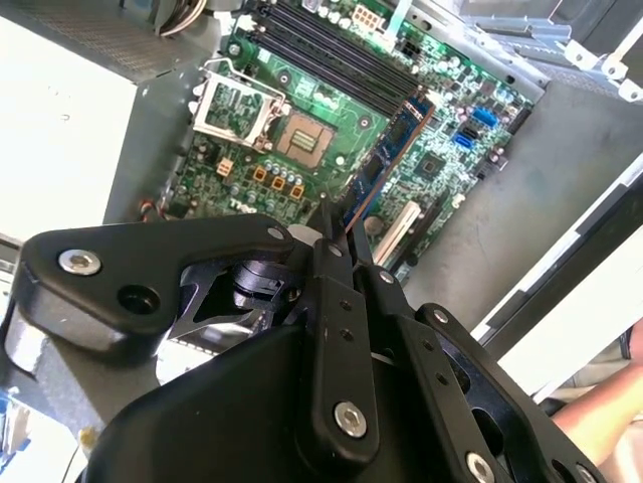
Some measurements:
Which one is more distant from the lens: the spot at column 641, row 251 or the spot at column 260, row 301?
the spot at column 641, row 251
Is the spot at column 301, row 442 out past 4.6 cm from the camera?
yes
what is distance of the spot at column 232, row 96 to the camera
32.7 cm
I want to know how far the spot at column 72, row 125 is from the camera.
19.8 cm
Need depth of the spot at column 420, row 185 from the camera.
36.7 cm
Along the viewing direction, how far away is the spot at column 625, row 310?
45.9 cm
